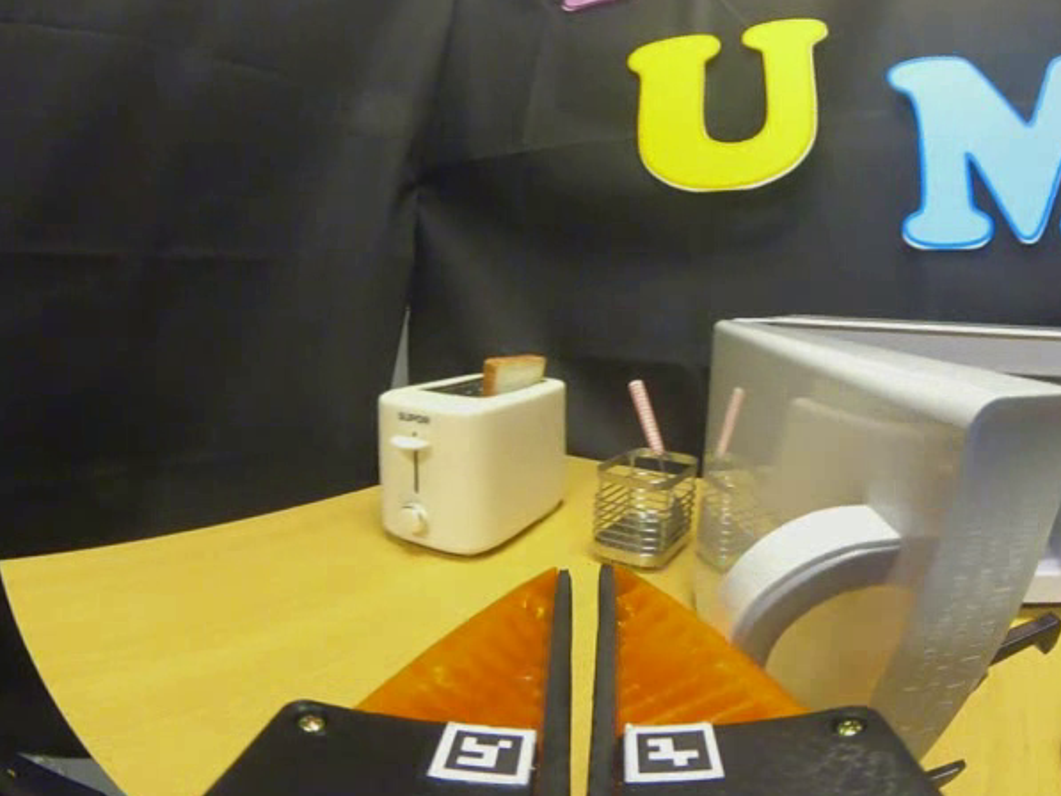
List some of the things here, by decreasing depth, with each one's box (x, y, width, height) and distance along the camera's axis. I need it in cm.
1. yellow letter u: [627, 18, 201, 174], 77.3 cm
2. bread slice: [482, 355, 64, 41], 56.3 cm
3. white toaster: [379, 373, 186, 181], 49.2 cm

